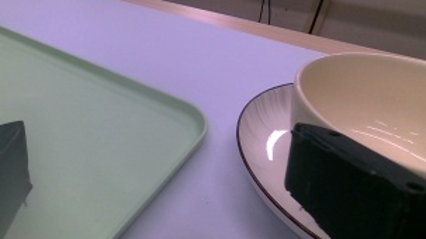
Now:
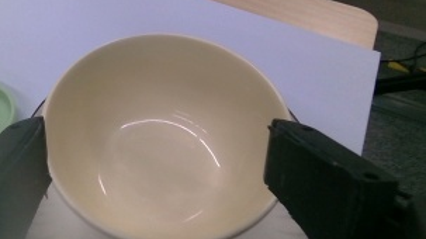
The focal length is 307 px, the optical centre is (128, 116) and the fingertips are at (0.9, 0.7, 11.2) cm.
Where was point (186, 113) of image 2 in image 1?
[391, 125]
